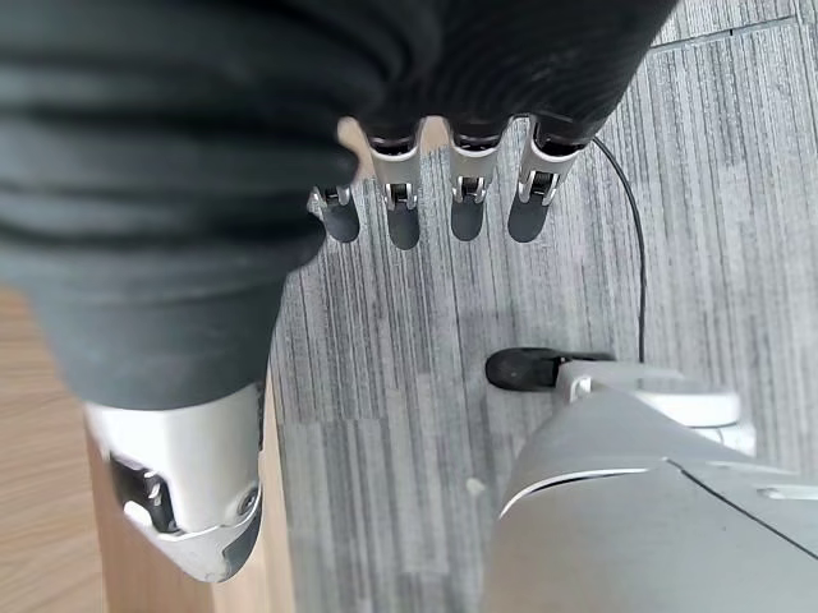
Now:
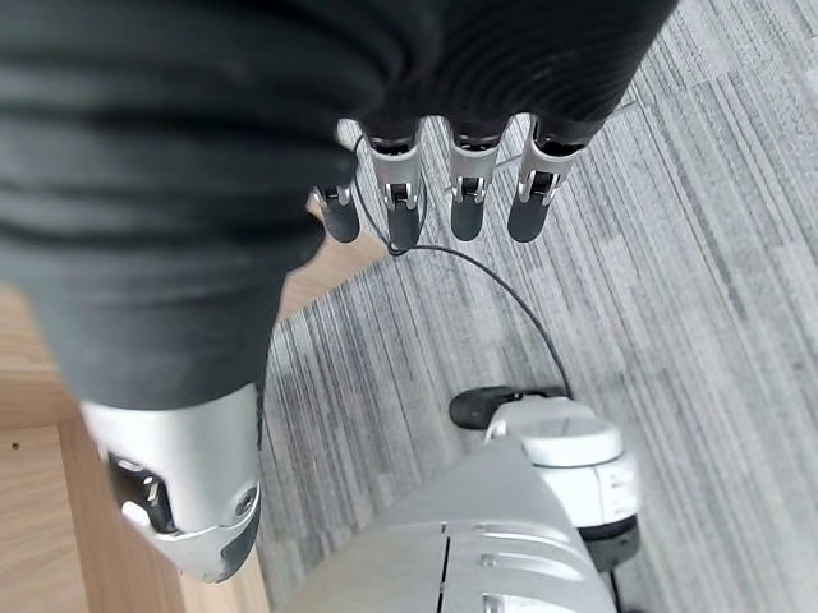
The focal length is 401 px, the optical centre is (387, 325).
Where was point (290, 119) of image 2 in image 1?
on the gripper
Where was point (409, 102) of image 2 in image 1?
on the gripper
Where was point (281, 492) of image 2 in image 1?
[311, 375]
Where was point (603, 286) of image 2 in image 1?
[718, 213]
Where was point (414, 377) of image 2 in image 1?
[478, 280]
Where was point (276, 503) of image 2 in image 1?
[304, 385]
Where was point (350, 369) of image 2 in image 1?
[407, 261]
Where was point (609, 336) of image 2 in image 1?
[708, 269]
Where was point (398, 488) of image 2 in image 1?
[437, 389]
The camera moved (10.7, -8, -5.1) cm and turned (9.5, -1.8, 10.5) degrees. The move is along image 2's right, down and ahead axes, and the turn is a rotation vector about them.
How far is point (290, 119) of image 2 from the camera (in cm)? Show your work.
Same point in image 1: it moves with the camera, so can't triangulate
Estimated depth ≈ 5.2 cm
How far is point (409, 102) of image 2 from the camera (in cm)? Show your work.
Same point in image 1: it moves with the camera, so can't triangulate
Estimated depth ≈ 7.5 cm
